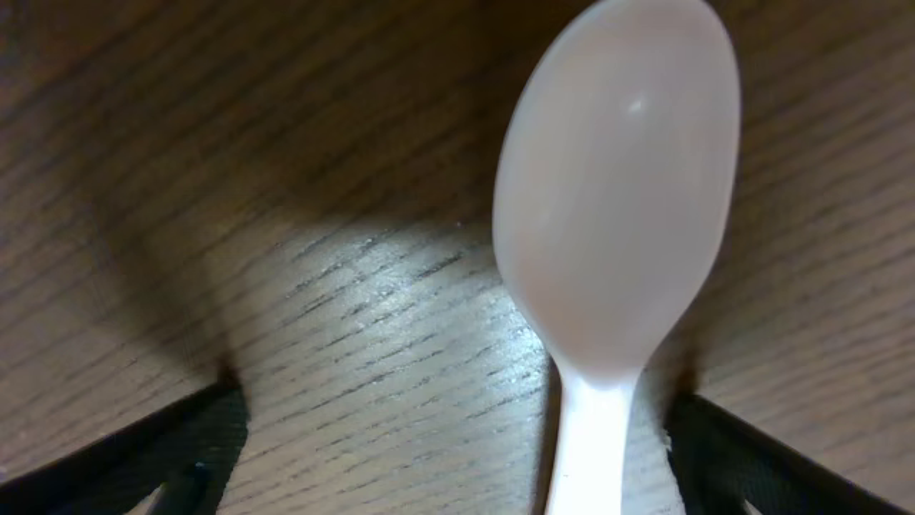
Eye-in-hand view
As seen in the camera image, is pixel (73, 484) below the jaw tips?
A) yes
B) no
A) yes
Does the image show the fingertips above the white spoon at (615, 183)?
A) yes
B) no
B) no
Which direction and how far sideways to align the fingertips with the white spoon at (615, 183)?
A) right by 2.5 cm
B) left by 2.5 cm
A) right by 2.5 cm
